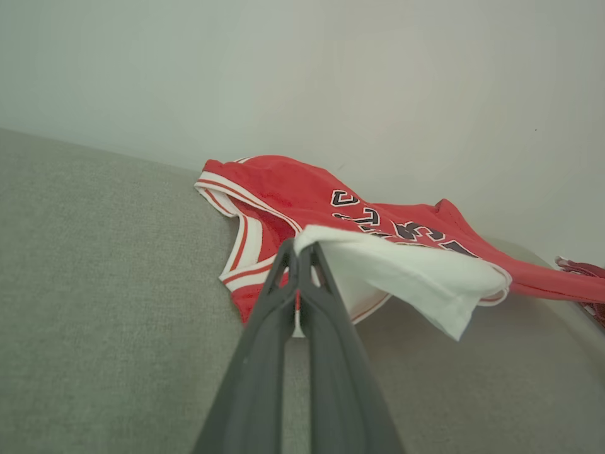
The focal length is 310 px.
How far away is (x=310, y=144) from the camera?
1.739ft

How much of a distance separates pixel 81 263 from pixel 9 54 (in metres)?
0.36

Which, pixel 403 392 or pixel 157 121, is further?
pixel 157 121

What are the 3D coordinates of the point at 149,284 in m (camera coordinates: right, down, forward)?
(-0.100, 0.037, 0.195)

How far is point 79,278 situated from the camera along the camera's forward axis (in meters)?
0.18

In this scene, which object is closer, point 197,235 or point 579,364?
point 197,235

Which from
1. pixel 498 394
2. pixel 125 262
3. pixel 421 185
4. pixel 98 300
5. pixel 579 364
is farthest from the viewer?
pixel 421 185

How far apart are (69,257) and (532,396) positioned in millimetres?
374

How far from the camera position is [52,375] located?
5.30 inches

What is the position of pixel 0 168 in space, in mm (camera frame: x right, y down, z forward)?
(-247, -49, 234)

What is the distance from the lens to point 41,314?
0.506 ft

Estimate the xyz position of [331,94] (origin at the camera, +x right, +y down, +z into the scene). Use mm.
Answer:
(47, -209, 491)

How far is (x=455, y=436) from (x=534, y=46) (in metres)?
0.64

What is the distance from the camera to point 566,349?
1.124 feet

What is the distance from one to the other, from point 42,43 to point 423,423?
55.9cm

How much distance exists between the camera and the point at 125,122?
43.3 centimetres

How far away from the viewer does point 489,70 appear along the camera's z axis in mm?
537

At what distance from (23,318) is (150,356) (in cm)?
6.9

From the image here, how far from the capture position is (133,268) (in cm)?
20.0

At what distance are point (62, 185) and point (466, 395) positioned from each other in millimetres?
361

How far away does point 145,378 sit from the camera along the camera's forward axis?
5.89 inches

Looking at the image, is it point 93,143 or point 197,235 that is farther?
point 93,143

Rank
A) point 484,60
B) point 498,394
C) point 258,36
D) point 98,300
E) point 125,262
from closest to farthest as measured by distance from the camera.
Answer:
point 98,300
point 125,262
point 498,394
point 258,36
point 484,60
